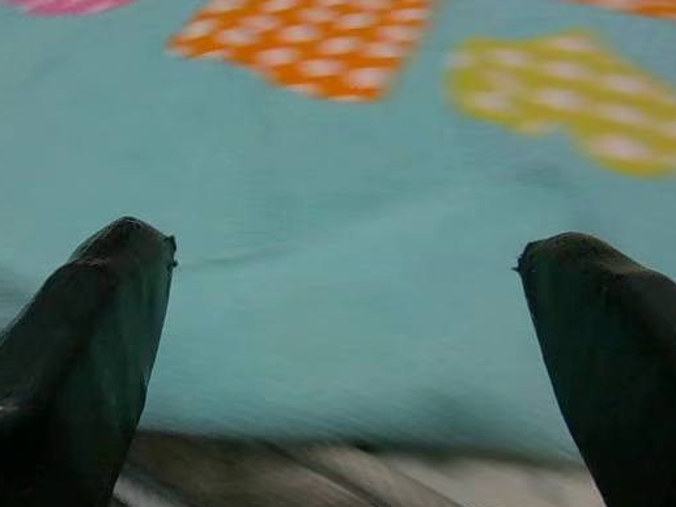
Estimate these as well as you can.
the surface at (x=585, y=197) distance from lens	0.227 m
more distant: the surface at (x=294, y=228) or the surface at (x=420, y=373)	the surface at (x=294, y=228)
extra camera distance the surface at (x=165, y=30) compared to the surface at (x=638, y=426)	0.237 m
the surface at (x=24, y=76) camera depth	0.276 m
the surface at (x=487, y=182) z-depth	0.229 m
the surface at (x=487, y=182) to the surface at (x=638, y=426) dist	0.168 m
